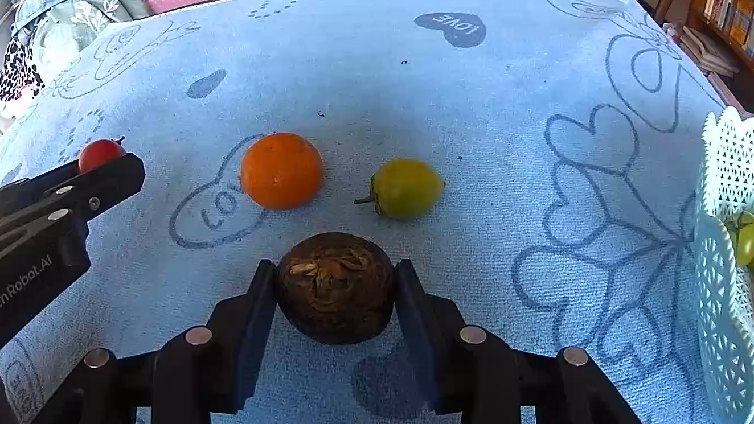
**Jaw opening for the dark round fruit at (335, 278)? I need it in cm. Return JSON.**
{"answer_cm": 3.6}

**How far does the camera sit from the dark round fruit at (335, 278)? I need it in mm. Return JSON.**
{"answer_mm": 104}

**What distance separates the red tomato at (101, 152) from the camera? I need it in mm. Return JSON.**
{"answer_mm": 135}

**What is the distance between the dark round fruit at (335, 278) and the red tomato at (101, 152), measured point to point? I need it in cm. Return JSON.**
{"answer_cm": 11.9}

